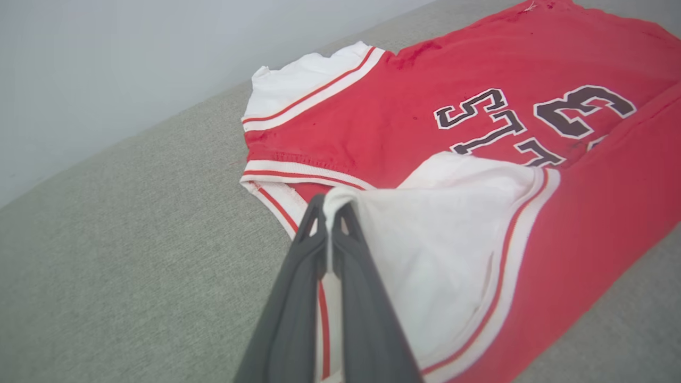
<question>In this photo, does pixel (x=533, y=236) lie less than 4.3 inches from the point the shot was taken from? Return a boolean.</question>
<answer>false</answer>
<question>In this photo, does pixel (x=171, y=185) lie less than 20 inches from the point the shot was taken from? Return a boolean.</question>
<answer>true</answer>
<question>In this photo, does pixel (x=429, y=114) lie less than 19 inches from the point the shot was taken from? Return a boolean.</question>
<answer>true</answer>
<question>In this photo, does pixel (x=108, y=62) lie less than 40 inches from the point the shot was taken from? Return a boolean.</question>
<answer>true</answer>
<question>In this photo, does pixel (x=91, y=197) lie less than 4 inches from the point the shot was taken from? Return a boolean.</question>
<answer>false</answer>
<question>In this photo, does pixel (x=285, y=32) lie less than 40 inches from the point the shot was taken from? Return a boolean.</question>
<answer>true</answer>
